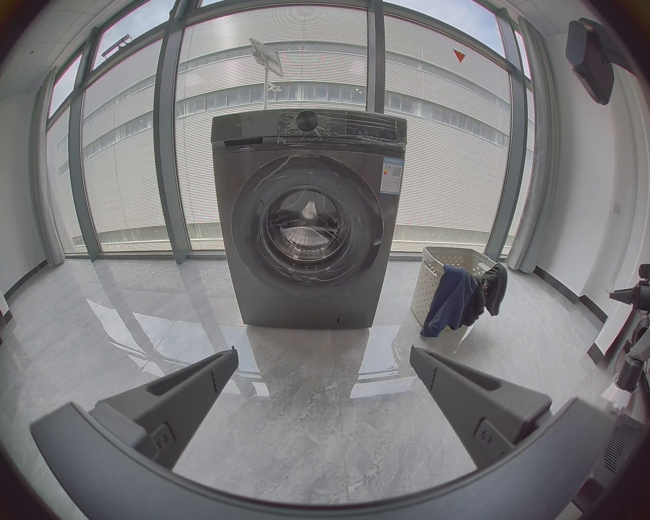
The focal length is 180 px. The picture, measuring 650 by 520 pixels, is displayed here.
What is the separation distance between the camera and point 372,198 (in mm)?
540

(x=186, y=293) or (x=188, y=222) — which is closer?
(x=186, y=293)

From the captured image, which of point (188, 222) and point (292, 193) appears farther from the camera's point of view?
point (188, 222)

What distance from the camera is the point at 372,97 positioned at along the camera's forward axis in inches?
34.67

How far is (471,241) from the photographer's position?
155.3 centimetres

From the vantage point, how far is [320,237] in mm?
606

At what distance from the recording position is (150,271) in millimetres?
1126

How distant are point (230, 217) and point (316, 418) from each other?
27.48 inches

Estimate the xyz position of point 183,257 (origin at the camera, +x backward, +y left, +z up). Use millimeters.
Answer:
(-1286, 1174, 20)

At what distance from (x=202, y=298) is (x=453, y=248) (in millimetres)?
1427

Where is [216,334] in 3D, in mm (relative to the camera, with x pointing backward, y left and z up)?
(-722, 490, -340)

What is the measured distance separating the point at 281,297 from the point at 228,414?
18.05 inches

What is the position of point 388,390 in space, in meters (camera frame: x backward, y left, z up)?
(-0.551, -0.227, -0.461)

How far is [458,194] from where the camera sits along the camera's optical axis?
132.8 cm

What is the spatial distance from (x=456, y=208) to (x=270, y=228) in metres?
1.600

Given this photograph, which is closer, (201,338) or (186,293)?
(201,338)

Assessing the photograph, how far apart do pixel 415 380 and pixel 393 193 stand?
672mm

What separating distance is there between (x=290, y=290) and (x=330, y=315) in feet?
0.677

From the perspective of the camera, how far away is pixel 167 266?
1.208 m

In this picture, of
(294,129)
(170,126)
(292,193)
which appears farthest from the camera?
(170,126)

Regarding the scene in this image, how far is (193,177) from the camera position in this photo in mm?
1123

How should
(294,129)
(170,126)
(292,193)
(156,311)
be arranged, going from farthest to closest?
1. (170,126)
2. (156,311)
3. (292,193)
4. (294,129)

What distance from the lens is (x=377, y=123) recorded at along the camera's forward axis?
0.434 meters
